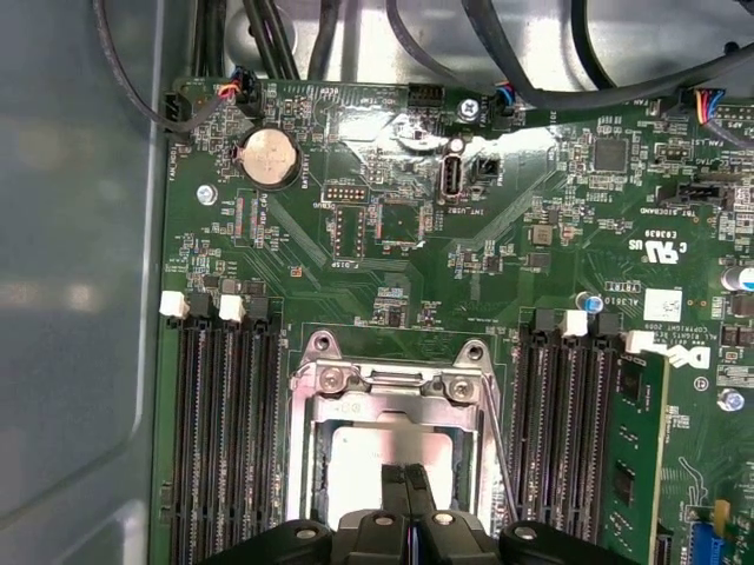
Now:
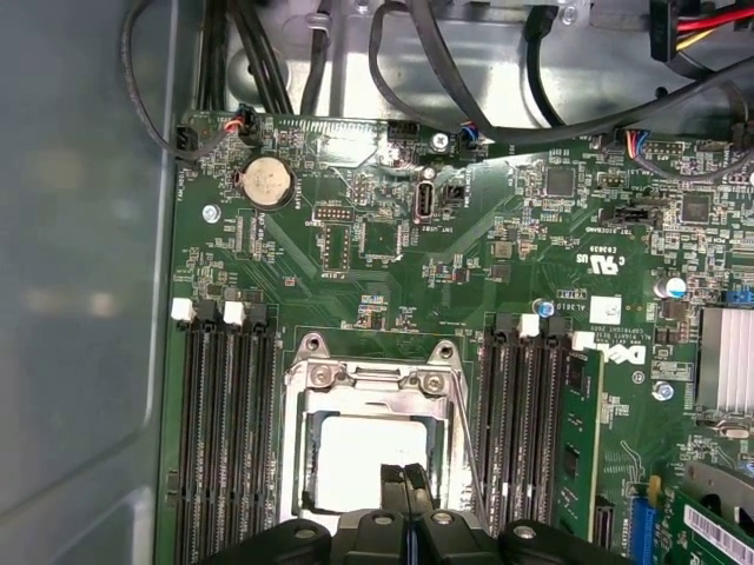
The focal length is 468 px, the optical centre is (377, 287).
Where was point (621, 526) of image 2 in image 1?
[679, 556]
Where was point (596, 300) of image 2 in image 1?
[652, 294]
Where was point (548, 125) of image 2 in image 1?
[595, 88]
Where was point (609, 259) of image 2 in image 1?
[668, 245]
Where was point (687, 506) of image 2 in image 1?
out of view
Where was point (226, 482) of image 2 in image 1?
[226, 497]
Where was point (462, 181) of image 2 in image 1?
[495, 155]
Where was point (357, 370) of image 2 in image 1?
[373, 373]
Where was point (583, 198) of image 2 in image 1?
[638, 174]
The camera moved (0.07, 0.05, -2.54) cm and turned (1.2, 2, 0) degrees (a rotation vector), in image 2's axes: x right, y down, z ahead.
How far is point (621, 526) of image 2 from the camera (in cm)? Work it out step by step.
Same point in image 1: (679, 556)
Lens distortion: small
With the camera's turn undone = (679, 556) rotated by (-1.2, -2, 0) degrees = (660, 563)
Disparity in x = 660 − 621 = 39 px
Pixels from centre = 660 − 377 = 283 px
Depth = (focal length × move right − pixels from centre × move ahead) ÷ disparity = (468 × 0.07 − 283 × (-2.54)) ÷ 39 = (32.76 − (-718.82)) ÷ 39 = 751.58 ÷ 39 = 19.3 cm
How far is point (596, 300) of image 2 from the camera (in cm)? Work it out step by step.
Same point in image 1: (652, 294)
Lens distortion: small
With the camera's turn undone = (652, 294) rotated by (-1.2, -2, 0) degrees = (631, 304)
Disparity in x = 631 − 596 = 35 px
Pixels from centre = 631 − 377 = 254 px
Depth = (focal length × move right − pixels from centre × move ahead) ÷ disparity = (468 × 0.07 − 254 × (-2.54)) ÷ 35 = (32.76 − (-645.16)) ÷ 35 = 677.92 ÷ 35 = 19.4 cm
